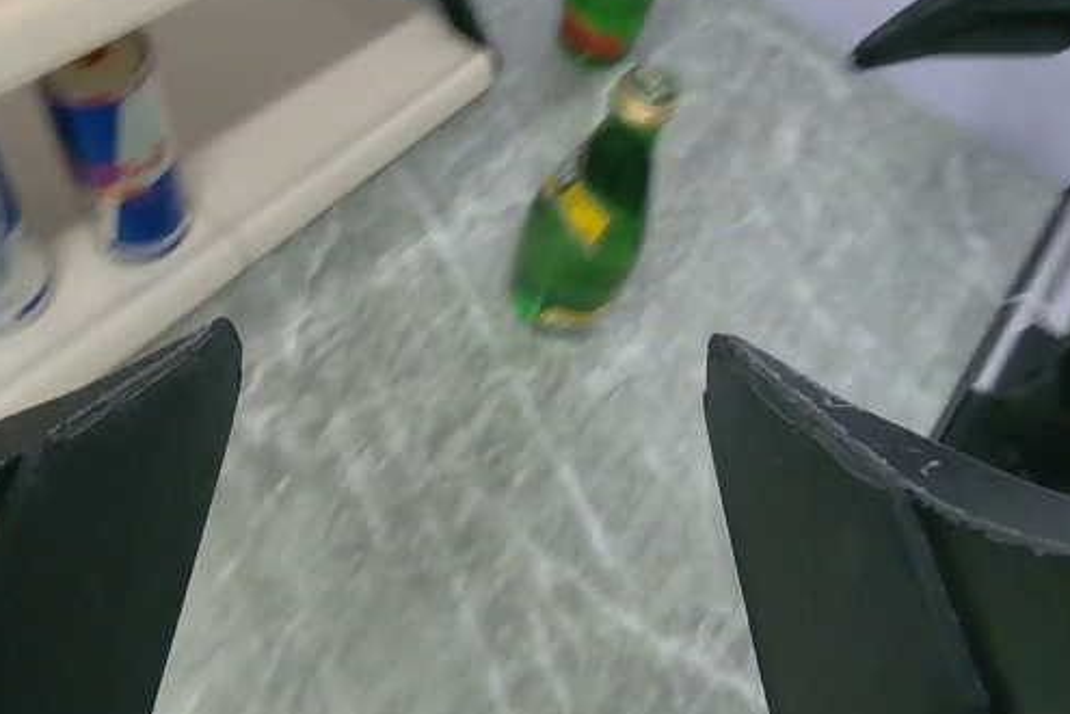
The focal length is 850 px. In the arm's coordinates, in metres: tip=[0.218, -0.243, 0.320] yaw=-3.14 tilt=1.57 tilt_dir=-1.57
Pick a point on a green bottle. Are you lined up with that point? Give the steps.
Green bottle: at (584, 223)
Spot straight below the gripper: (350, 703)
Error right in the image ≈ 0.084 m
Error up in the image ≈ 0.201 m
Image right, in the arm's axes = (cos(yaw), sin(yaw)) = (cos(-3.14), sin(-3.14)) = (-1.000, -0.002)
Image up, in the arm's axes = (-sin(yaw), cos(yaw)) = (0.002, -1.000)
Move = error right * image right + error up * image up = 0.084 * (-1.000, -0.002) + 0.201 * (0.002, -1.000) = (-0.084, -0.201) m
New position = tip + move = (0.218, -0.243) + (-0.084, -0.201) = (0.134, -0.444) m
Length of the move = sqrt((-0.084)^2 + (-0.201)^2) = 0.218 m
Lined up (within 0.02 m)? 0.218 >= 0.02, so no
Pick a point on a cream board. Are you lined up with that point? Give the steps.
Cream board: at (312, 109)
Spot straight below the gripper: (350, 703)
Error right in the image ≈ -0.069 m
Error up in the image ≈ 0.334 m
Image right, in the arm's axes = (cos(yaw), sin(yaw)) = (cos(-3.14), sin(-3.14)) = (-1.000, -0.002)
Image up, in the arm's axes = (-sin(yaw), cos(yaw)) = (0.002, -1.000)
Move = error right * image right + error up * image up = -0.069 * (-1.000, -0.002) + 0.334 * (0.002, -1.000) = (0.070, -0.334) m
New position = tip + move = (0.218, -0.243) + (0.070, -0.334) = (0.288, -0.577) m
Length of the move = sqrt(0.070^2 + (-0.334)^2) = 0.341 m
Lined up (within 0.02 m)? 0.341 >= 0.02, so no
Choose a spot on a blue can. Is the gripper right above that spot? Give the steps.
Blue can: at (104, 98)
Spot straight below the gripper: (350, 703)
Error right in the image ≈ -0.140 m
Error up in the image ≈ 0.194 m
Image right, in the arm's axes = (cos(yaw), sin(yaw)) = (cos(-3.14), sin(-3.14)) = (-1.000, -0.002)
Image up, in the arm's axes = (-sin(yaw), cos(yaw)) = (0.002, -1.000)
Move = error right * image right + error up * image up = -0.140 * (-1.000, -0.002) + 0.194 * (0.002, -1.000) = (0.140, -0.194) m
New position = tip + move = (0.218, -0.243) + (0.140, -0.194) = (0.358, -0.437) m
Length of the move = sqrt(0.140^2 + (-0.194)^2) = 0.239 m
Lined up (within 0.02 m)? 0.239 >= 0.02, so no
